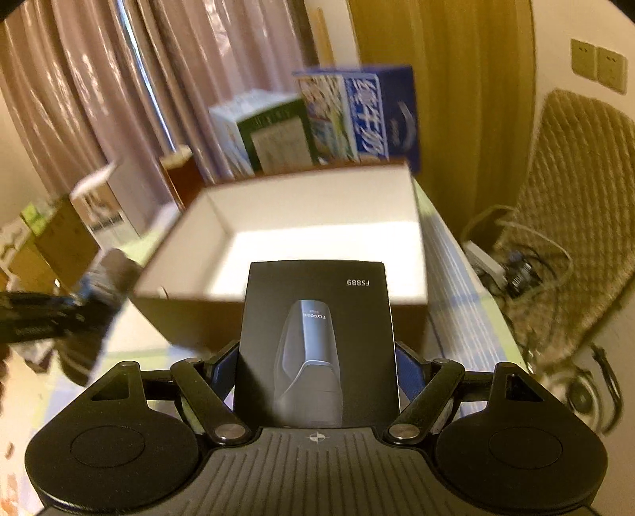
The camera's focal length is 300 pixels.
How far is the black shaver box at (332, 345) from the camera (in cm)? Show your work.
Actual size ≈ 6.9 cm
Endpoints: (240, 342), (394, 347)
Size in the image = √((394 - 240)² + (347 - 342)²) = 154 px
Distance from the camera = focal length · actual size / size in the image = 300 · 6.9 / 154 = 13.4 cm
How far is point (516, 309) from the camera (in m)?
0.65
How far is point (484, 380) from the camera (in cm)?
7.9
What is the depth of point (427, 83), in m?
0.54
